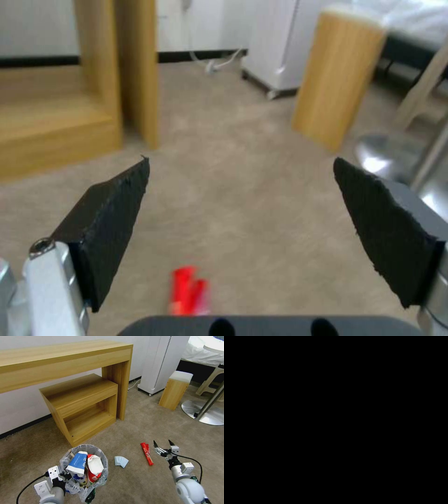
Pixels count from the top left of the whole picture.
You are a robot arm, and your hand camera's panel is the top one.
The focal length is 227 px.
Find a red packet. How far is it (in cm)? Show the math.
Position in the image: (189, 296)
Endpoints: (172, 290), (206, 291)
Apparent size = sqrt((206 - 172)^2 + (291 - 290)^2) = 34 px
Actual size: about 6.9 cm
Depth = focal length * actual size / apparent size = 227 * 6.9 / 34 = 46.1 cm
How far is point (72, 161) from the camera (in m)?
0.637
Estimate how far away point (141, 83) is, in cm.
68.6
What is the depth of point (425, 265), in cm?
7.2
